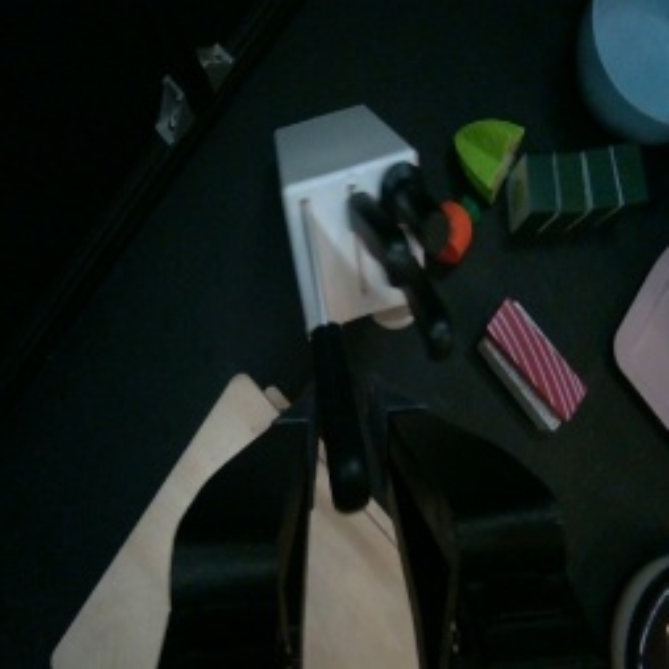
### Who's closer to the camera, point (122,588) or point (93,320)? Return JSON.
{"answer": "point (122,588)"}

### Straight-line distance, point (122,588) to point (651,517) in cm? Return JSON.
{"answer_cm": 36}

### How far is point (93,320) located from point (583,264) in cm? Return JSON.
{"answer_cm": 40}

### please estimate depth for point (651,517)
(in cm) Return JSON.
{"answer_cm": 31}

